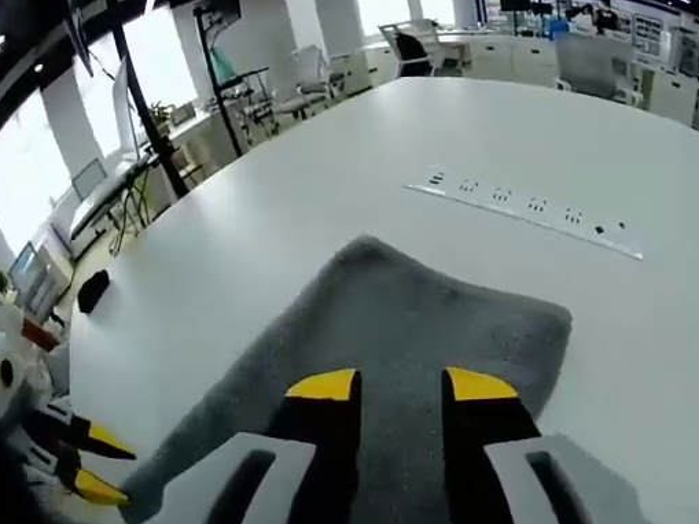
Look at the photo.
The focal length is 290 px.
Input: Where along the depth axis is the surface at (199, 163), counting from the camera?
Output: 3.0 metres.
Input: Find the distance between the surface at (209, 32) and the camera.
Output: 1.2 metres.
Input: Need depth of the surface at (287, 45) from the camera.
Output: 3.8 metres.
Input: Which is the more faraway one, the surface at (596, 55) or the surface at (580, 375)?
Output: The surface at (596, 55).
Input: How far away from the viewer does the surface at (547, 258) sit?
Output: 0.2 metres.
